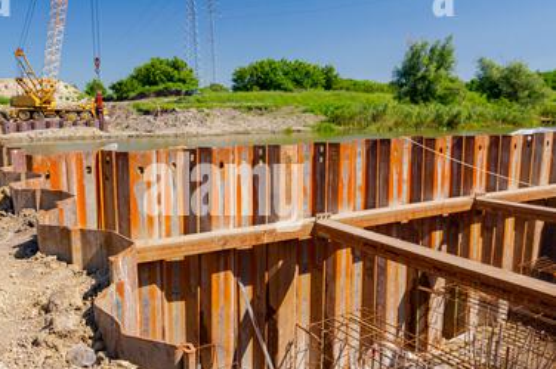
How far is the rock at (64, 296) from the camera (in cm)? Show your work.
Edge pixels: (46, 302), (82, 302)
Physical size ≈ 29.5 cm
Size in the image = 82 - 46 = 36 px
Focal length ≈ 500 px
Depth = focal length · physical size / size in the image = 500 · 29.5 / 36 = 409.7 cm
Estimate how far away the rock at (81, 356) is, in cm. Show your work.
Edge pixels: (66, 355), (97, 355)
Physical size ≈ 20.8 cm
Size in the image = 97 - 66 = 31 px
Depth = focal length · physical size / size in the image = 500 · 20.8 / 31 = 335.5 cm
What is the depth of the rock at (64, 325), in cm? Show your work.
Edge pixels: (49, 323), (79, 323)
Physical size ≈ 22.2 cm
Size in the image = 79 - 49 = 30 px
Depth = focal length · physical size / size in the image = 500 · 22.2 / 30 = 370.0 cm
